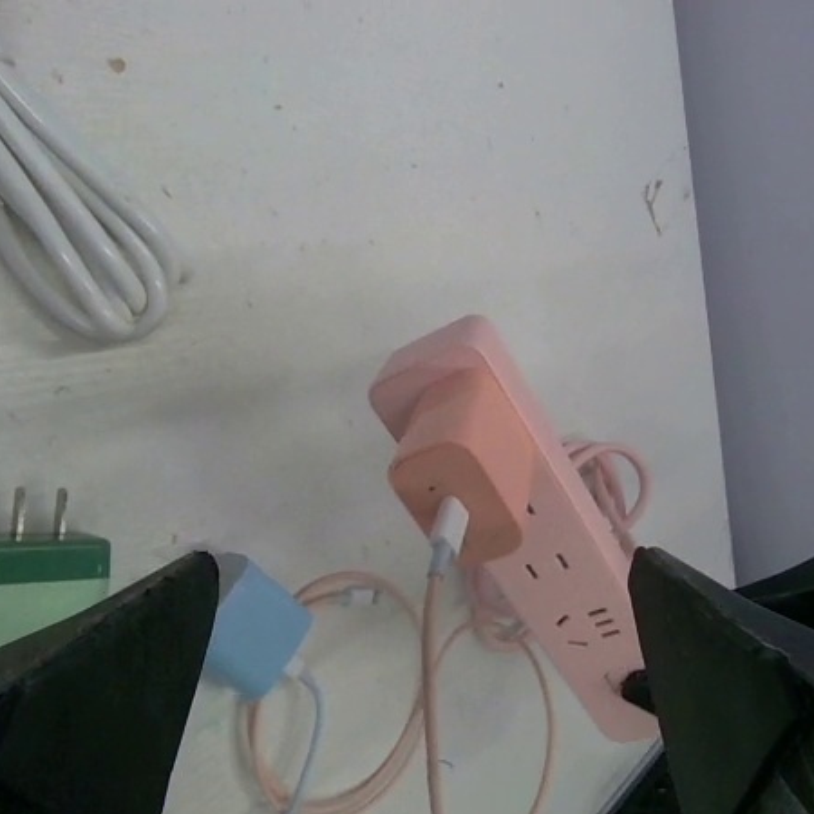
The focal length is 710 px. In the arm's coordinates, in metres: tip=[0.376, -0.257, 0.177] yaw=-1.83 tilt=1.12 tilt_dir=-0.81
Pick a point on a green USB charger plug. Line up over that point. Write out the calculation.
Green USB charger plug: pixel (20, 579)
Where the gripper would land: (104, 515)
Gap right in the picture: about -0.035 m
Gap up in the picture: about -0.017 m
Picture right, in the arm's axes = (cos(yaw), sin(yaw)) = (cos(-1.83), sin(-1.83)) = (-0.256, -0.967)
Picture up, in the arm's axes = (-sin(yaw), cos(yaw)) = (0.967, -0.256)
Move = gap right * picture right + gap up * picture up = -0.035 * (-0.256, -0.967) + (-0.017) * (0.967, -0.256) = (-0.007, 0.038) m
Target = tip + move = (0.376, -0.257) + (-0.007, 0.038) = (0.369, -0.219) m
Length of the move = sqrt((-0.007)^2 + 0.038^2) = 0.039 m
Already lined up (within 0.02 m)? 0.039 >= 0.02, so no
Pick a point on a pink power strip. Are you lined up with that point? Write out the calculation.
Pink power strip: pixel (563, 583)
Where the gripper would land: (104, 515)
Gap right in the picture: about 0.114 m
Gap up in the picture: about -0.025 m
Picture right, in the arm's axes = (cos(yaw), sin(yaw)) = (cos(-1.83), sin(-1.83)) = (-0.256, -0.967)
Picture up, in the arm's axes = (-sin(yaw), cos(yaw)) = (0.967, -0.256)
Move = gap right * picture right + gap up * picture up = 0.114 * (-0.256, -0.967) + (-0.025) * (0.967, -0.256) = (-0.053, -0.104) m
Target = tip + move = (0.376, -0.257) + (-0.053, -0.104) = (0.323, -0.361) m
Length of the move = sqrt((-0.053)^2 + (-0.104)^2) = 0.117 m
Lined up (within 0.02 m)? 0.117 >= 0.02, so no
